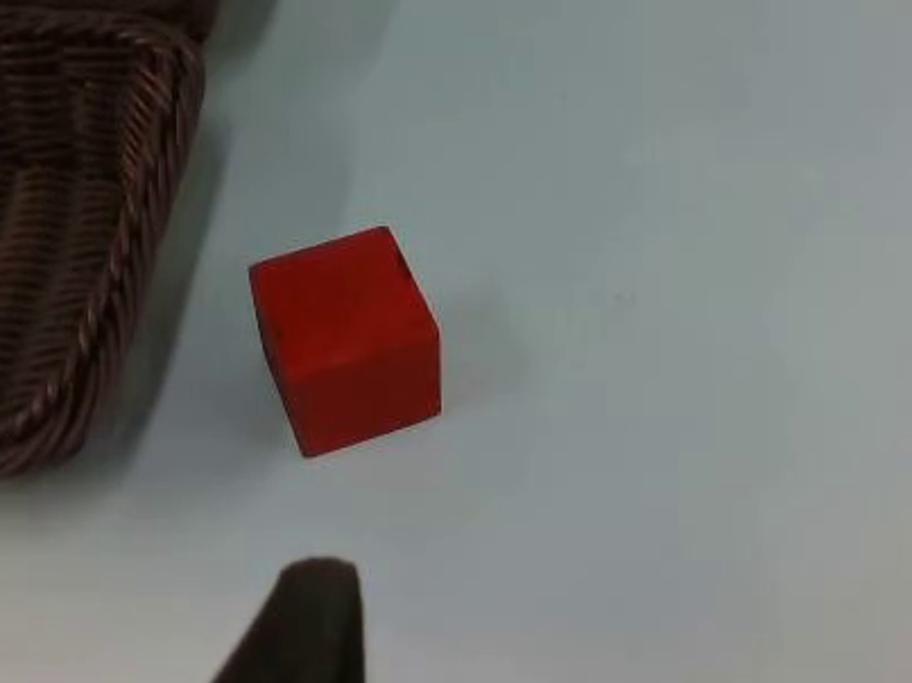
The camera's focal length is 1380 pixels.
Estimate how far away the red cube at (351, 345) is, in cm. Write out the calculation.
Physical size ≈ 6.6 cm
Endpoints: (319, 247), (381, 433)
Size in the image = sqrt((381 - 319)^2 + (433 - 247)^2) = 196 px
Depth = focal length * physical size / size in the image = 1380 * 6.6 / 196 = 46.5 cm
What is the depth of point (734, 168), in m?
0.536
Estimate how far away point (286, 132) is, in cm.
55.9
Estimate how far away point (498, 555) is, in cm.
43.2
